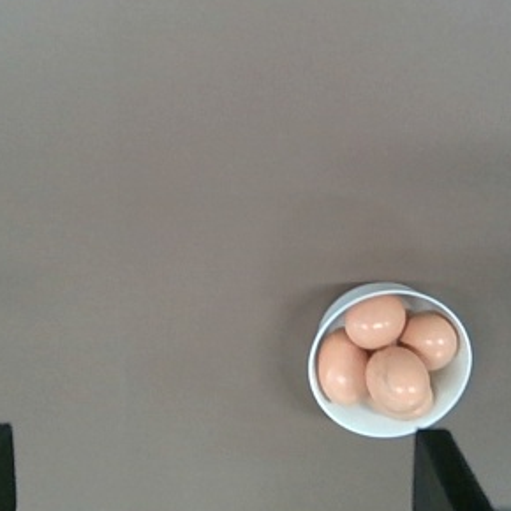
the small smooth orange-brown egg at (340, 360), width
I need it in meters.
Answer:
0.03 meters
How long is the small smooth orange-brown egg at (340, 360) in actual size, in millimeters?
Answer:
51 millimeters
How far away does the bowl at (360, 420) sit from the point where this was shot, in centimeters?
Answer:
50 centimeters
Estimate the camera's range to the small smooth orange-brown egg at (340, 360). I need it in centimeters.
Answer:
49 centimeters
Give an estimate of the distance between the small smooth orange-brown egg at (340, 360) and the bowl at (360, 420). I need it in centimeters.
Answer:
5 centimeters
